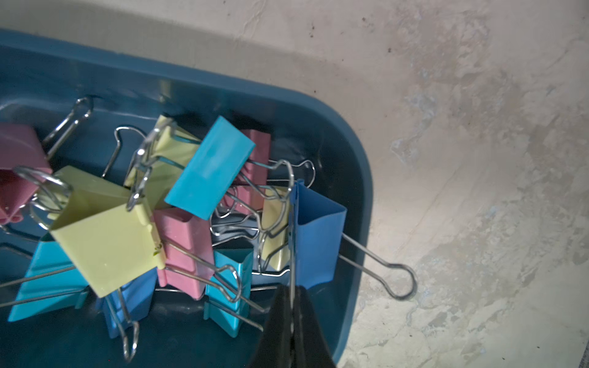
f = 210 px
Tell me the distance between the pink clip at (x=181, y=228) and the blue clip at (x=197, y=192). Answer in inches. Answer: 1.0
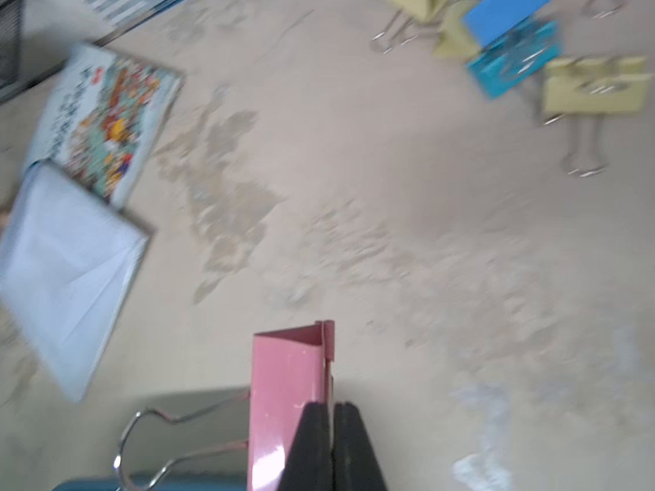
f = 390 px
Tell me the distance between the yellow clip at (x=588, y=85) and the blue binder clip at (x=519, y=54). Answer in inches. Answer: 1.8
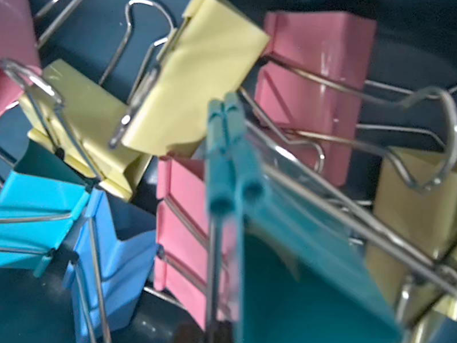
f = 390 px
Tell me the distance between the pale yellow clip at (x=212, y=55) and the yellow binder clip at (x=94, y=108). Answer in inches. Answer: 2.1
